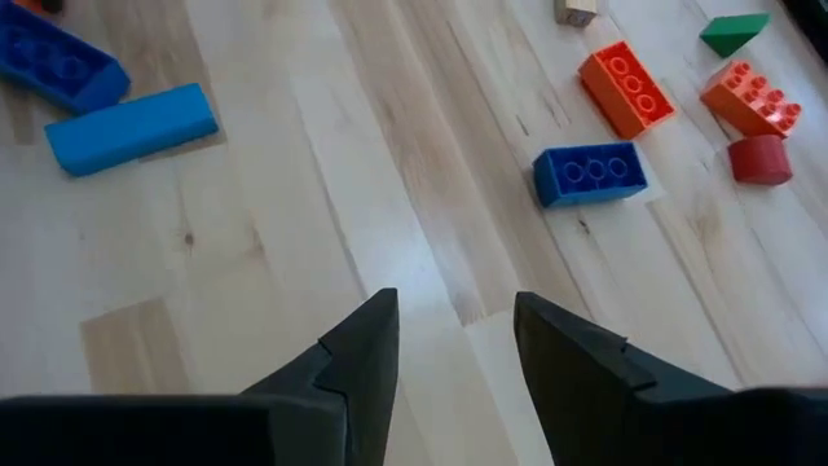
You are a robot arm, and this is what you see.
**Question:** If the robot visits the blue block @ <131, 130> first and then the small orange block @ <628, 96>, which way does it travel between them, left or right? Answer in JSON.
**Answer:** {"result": "right"}

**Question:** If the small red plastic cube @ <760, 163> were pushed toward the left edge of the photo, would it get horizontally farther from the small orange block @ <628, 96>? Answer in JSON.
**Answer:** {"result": "no"}

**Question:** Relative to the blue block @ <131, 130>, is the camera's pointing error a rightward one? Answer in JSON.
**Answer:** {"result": "yes"}

